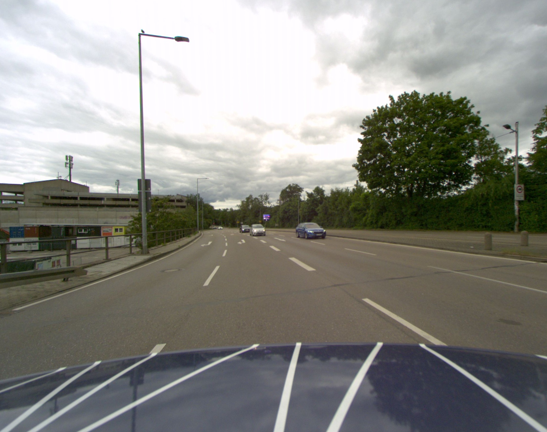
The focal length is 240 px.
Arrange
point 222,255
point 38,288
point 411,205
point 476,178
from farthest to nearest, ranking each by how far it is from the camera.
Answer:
point 411,205 > point 476,178 > point 222,255 > point 38,288

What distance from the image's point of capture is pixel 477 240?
14.1 meters

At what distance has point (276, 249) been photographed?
593 inches

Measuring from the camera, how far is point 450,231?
2164 centimetres

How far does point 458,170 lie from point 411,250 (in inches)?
576

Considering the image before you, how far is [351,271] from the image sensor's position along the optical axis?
24.1 ft

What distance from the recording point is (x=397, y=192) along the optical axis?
1065 inches

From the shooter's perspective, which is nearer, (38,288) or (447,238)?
(38,288)

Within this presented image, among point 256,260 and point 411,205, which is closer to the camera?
point 256,260

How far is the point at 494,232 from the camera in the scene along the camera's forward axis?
17940mm

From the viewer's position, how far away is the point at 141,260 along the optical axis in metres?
11.9

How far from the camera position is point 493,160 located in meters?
18.9

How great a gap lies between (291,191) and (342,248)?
61163mm

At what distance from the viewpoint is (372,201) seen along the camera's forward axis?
32.7 meters

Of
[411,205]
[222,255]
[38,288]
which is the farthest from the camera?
[411,205]

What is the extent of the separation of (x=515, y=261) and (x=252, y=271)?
354 inches

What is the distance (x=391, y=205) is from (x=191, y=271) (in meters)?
32.2

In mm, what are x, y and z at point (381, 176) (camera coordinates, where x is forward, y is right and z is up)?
(27232, 12861, 4649)

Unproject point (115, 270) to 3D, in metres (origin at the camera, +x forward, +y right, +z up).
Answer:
(9.92, -5.98, -2.09)

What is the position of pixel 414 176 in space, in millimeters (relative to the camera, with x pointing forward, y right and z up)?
(21468, 13434, 3695)

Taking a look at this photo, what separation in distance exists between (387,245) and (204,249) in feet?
39.7

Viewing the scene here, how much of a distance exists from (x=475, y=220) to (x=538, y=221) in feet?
14.9

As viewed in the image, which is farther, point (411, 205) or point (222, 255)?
point (411, 205)
